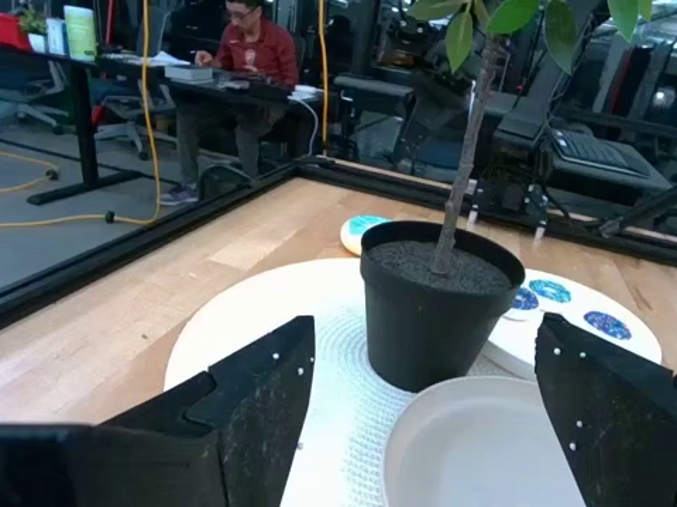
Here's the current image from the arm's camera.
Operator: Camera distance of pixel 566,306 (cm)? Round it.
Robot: 44 centimeters
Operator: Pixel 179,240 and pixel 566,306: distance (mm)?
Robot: 423 millimeters
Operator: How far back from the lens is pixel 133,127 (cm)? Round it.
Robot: 342 centimeters
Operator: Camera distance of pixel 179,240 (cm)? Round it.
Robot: 53 centimeters
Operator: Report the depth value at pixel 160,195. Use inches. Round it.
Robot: 109 inches
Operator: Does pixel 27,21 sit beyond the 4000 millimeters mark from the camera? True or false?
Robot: false
